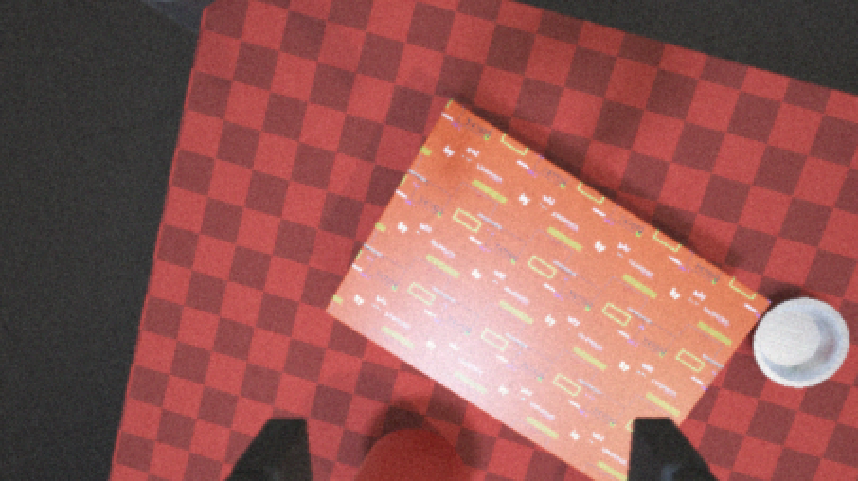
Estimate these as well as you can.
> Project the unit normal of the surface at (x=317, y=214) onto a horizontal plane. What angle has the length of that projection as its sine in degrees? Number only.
0
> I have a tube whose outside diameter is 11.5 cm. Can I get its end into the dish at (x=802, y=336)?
No
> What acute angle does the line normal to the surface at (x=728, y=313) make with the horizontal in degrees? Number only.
90
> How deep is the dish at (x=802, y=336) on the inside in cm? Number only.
1.1
